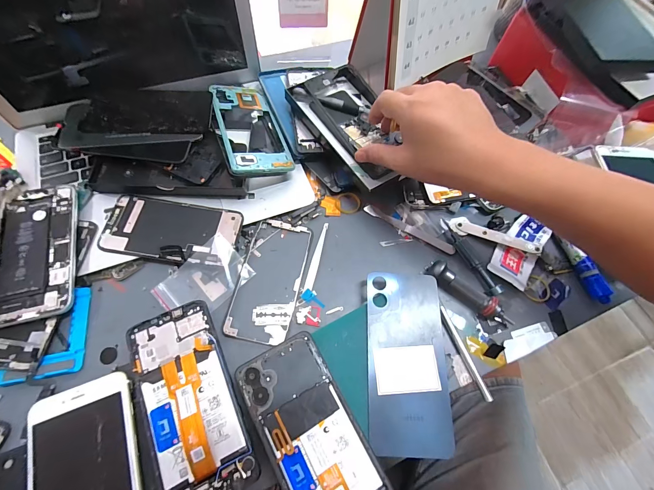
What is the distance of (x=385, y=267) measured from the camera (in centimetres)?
34.7

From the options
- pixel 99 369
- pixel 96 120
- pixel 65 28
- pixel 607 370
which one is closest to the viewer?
pixel 99 369

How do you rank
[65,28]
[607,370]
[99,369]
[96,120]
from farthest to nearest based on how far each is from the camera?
[607,370] → [65,28] → [96,120] → [99,369]

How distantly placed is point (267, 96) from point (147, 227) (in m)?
0.237

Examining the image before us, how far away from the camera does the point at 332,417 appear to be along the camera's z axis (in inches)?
10.17

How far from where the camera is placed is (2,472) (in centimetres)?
23.7

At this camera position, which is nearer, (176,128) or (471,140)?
(471,140)

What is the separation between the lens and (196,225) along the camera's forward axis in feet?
1.116

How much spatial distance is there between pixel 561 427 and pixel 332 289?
106.3 centimetres

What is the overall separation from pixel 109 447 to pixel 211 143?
12.48 inches

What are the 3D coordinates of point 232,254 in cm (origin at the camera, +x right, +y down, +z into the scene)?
(-10.6, 1.1, 33.2)

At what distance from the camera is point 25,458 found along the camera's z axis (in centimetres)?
23.5

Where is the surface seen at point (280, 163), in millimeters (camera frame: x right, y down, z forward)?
(-56, -98, 357)

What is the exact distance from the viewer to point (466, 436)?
468 mm

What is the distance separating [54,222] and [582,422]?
1385 mm

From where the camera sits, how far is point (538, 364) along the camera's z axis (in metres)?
1.040

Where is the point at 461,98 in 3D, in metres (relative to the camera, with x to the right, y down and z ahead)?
(0.123, -0.133, 0.271)

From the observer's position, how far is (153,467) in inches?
9.44

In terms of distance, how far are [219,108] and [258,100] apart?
6.0cm

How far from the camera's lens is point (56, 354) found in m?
0.282

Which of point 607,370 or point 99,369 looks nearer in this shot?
point 99,369

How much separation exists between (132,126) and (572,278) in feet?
1.817
